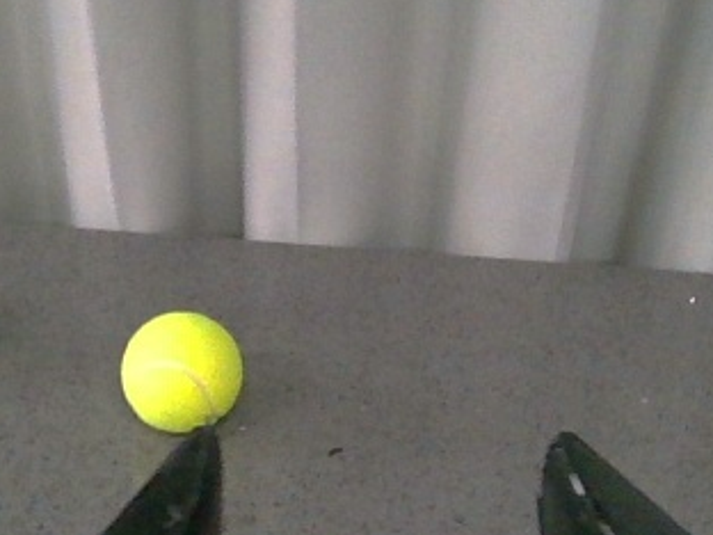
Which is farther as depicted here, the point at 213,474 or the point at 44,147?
the point at 44,147

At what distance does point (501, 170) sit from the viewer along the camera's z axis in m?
0.688

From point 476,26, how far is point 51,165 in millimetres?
349

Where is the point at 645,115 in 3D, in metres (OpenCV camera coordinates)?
(0.215, -0.114, 0.696)

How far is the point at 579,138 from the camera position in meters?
0.660

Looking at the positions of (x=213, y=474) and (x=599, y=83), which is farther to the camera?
(x=599, y=83)

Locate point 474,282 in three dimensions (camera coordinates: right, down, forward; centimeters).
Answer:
(8.6, 1.1, 68.4)

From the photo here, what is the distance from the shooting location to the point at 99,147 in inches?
26.58

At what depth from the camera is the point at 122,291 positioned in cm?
64.0

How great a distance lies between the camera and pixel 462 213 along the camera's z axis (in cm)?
71.9

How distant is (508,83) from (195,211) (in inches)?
10.62

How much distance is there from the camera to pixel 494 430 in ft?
1.768

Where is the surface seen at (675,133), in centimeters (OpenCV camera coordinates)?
(23.7, -10.0, 69.6)

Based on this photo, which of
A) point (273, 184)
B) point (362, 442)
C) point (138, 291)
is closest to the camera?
point (362, 442)

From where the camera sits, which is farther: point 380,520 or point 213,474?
point 380,520

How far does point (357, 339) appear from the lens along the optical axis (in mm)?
609

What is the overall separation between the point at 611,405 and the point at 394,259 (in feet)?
0.677

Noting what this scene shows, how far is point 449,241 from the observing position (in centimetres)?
73.8

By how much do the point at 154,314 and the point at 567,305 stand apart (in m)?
0.293

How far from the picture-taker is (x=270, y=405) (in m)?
0.544

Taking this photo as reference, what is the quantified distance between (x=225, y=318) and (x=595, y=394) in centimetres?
24.5

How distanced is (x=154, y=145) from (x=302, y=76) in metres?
0.136

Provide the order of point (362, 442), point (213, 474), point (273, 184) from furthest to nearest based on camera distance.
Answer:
1. point (273, 184)
2. point (362, 442)
3. point (213, 474)
